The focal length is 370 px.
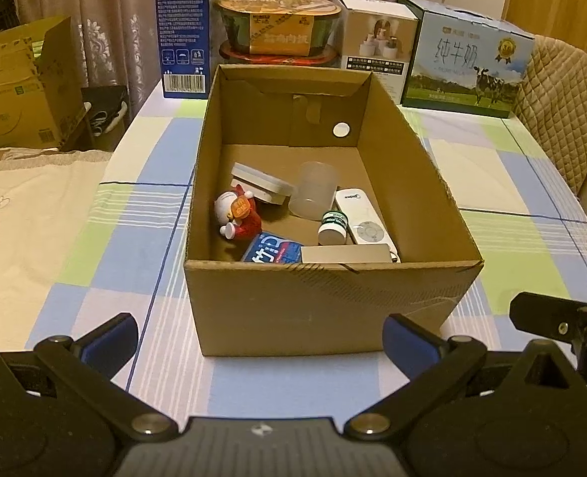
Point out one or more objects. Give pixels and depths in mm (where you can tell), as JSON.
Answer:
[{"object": "clear plastic cup", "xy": [313, 189]}, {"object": "milk carton case", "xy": [466, 59], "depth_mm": 605}, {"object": "tall blue carton", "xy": [190, 14], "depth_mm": 507}, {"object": "blue packet", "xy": [273, 250], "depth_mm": 368}, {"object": "small green-labelled bottle", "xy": [333, 229], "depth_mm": 399}, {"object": "white box", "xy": [375, 34], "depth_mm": 571}]

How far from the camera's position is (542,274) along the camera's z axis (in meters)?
0.42

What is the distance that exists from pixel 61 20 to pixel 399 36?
1024mm

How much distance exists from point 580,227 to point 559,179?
12.7 centimetres

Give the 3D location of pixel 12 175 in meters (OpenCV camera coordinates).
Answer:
(-0.814, -0.178, 0.855)

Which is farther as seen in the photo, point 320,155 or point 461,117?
point 461,117

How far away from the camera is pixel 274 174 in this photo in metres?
0.50

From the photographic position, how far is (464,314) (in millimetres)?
375

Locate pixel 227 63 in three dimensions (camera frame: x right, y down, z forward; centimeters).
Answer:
(-10.9, -30.1, 58.7)

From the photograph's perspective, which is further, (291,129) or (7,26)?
(7,26)

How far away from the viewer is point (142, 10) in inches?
51.34

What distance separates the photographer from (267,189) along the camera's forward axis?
41.4 cm

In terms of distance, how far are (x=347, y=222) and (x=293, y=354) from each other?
0.17 m

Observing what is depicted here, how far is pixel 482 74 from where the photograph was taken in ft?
2.06

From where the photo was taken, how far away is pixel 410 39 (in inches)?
22.80

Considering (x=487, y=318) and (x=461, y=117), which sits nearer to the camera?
(x=487, y=318)

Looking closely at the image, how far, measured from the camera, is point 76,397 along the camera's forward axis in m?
0.06

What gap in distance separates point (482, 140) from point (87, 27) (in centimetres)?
166.9
